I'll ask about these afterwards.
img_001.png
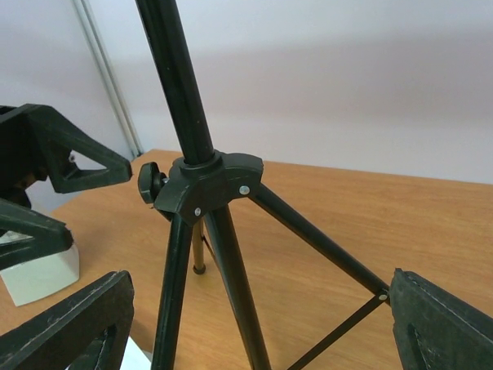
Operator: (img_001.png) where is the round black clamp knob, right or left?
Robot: left
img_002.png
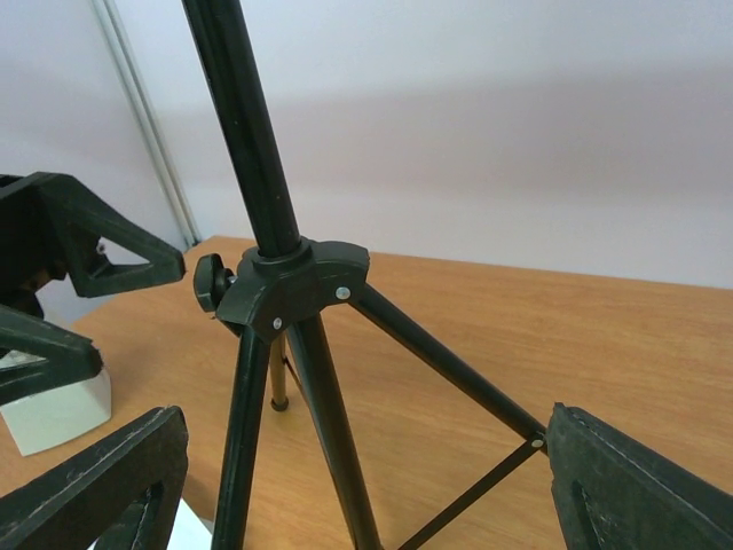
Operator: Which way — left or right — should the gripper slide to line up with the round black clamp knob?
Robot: left
